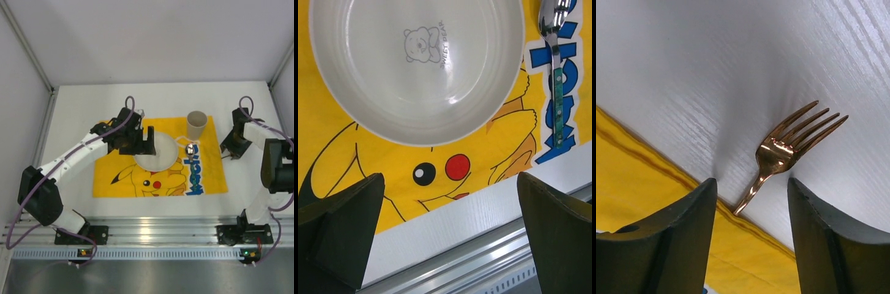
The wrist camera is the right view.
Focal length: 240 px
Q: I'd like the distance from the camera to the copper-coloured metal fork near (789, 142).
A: I'd say 13.0 cm.
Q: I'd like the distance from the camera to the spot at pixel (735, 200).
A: I'd say 16.1 cm.
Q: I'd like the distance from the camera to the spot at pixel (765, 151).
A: I'd say 13.6 cm.
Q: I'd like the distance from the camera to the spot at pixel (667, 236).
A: I'd say 6.8 cm.
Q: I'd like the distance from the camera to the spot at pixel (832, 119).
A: I'd say 12.0 cm.
